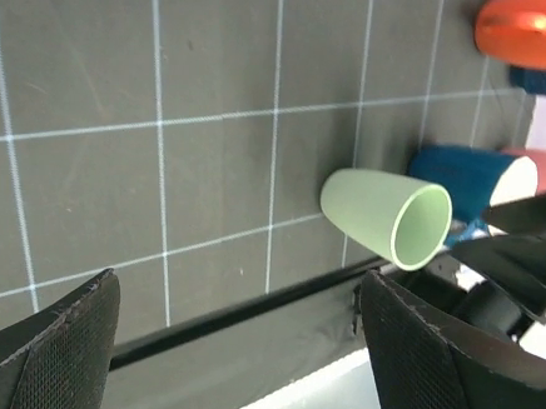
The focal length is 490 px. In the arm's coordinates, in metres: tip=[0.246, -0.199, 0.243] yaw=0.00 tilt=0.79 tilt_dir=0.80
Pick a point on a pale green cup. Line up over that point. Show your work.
Pale green cup: pixel (387, 215)
Spot straight below the gripper: (43, 148)
Error right in the image ~ 0.242 m
Error up in the image ~ -0.068 m
Image right, in the arm's axes = (cos(yaw), sin(yaw)) = (cos(0.00), sin(0.00)) = (1.000, 0.000)
Image up, in the arm's axes = (-sin(yaw), cos(yaw)) = (0.000, 1.000)
Move = error right * image right + error up * image up = 0.242 * (1.000, 0.000) + (-0.068) * (0.000, 1.000) = (0.242, -0.068) m
Target = tip + move = (0.246, -0.199) + (0.242, -0.068) = (0.488, -0.267) m
Length of the move = sqrt(0.242**2 + (-0.068)**2) = 0.251 m
Already lined up (within 0.02 m)? 0.251 >= 0.02, so no
